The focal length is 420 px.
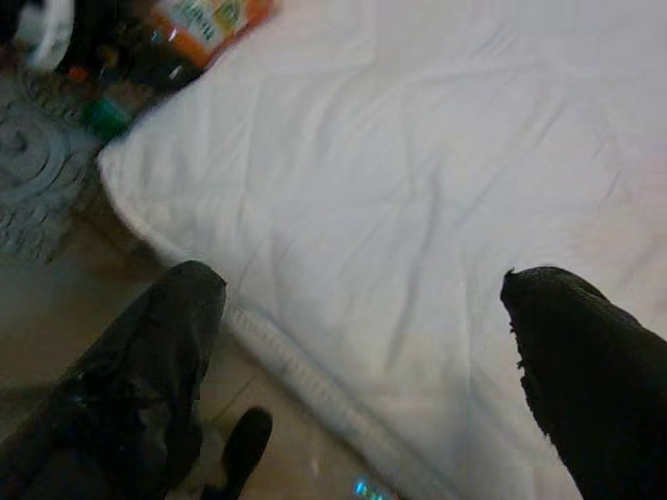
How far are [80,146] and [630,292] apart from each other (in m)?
0.372

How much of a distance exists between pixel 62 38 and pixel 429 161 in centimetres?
23.2

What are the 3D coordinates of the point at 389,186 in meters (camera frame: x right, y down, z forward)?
(0.033, -0.035, 0.246)

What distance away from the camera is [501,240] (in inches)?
8.56

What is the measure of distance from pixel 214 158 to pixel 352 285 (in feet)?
0.438

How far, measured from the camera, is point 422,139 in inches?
9.98

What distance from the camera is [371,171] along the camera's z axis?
25.3 centimetres

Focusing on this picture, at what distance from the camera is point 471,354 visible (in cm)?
20.6

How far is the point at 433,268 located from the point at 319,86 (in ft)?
0.501

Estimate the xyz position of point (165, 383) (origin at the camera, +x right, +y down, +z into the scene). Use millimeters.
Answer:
(-26, 21, 66)

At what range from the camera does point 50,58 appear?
0.846 ft

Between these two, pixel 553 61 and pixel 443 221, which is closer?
pixel 443 221

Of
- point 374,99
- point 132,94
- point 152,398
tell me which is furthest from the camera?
point 132,94

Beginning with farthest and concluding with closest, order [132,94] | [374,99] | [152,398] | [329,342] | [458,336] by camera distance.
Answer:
[132,94] > [374,99] > [329,342] > [458,336] > [152,398]

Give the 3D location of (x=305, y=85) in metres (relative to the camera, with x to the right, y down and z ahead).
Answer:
(-0.018, -0.113, 0.295)

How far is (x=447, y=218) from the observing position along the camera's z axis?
230 mm

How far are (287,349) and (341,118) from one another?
157mm

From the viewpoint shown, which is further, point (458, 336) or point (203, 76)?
point (203, 76)

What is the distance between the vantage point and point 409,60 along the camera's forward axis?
0.287 m

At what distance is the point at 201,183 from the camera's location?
11.33 inches

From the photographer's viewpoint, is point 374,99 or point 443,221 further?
point 374,99

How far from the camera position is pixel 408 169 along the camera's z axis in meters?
0.247

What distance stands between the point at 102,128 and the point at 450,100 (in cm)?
26.0
